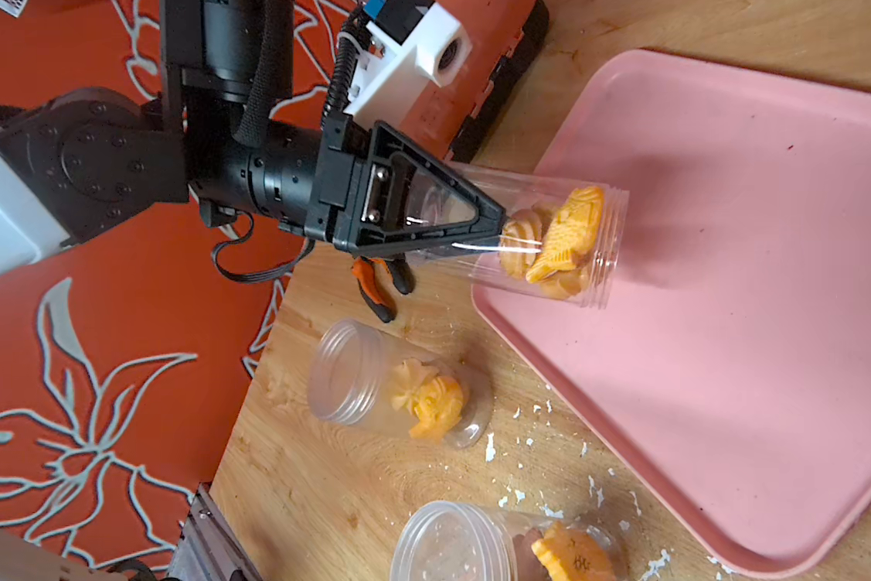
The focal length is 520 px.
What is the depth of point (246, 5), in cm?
30.9
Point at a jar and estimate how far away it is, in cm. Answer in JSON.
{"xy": [380, 385], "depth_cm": 33.1}
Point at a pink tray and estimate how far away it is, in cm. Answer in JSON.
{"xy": [855, 234], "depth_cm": 26.2}
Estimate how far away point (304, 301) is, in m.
0.692
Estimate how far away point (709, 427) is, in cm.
28.4
